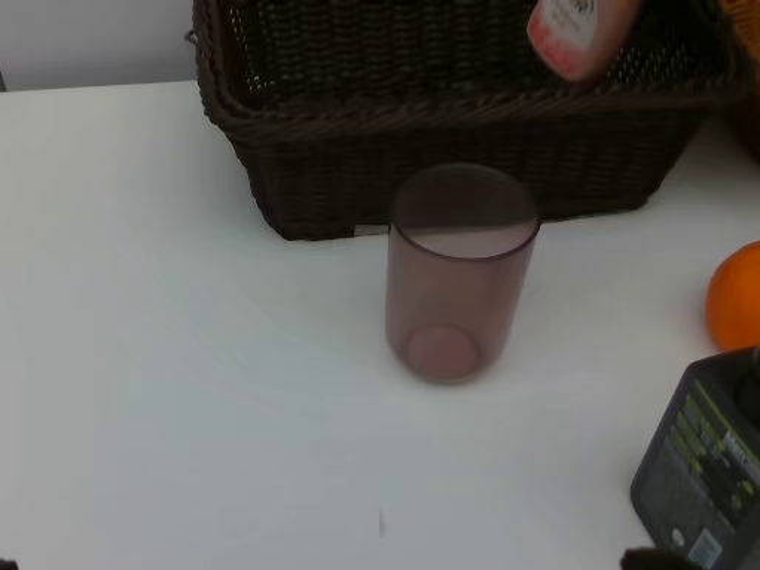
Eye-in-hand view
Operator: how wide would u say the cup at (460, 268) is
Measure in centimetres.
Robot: 6.5 centimetres.
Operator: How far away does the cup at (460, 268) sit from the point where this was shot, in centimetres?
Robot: 40.4 centimetres.
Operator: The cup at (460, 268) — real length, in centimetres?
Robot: 11.3 centimetres.
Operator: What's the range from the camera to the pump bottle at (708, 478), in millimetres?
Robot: 362 millimetres.
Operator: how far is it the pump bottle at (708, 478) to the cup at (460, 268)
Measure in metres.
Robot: 0.132 metres.
